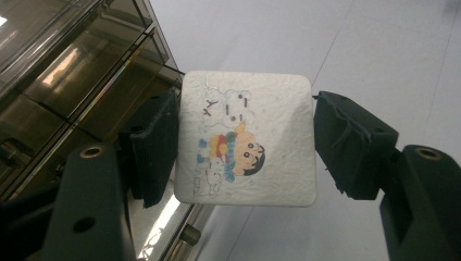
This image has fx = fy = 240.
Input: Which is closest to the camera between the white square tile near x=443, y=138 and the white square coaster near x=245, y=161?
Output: white square coaster
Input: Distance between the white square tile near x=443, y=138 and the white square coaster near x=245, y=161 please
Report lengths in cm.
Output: 17.3
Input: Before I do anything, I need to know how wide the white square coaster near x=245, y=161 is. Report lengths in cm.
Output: 5.5
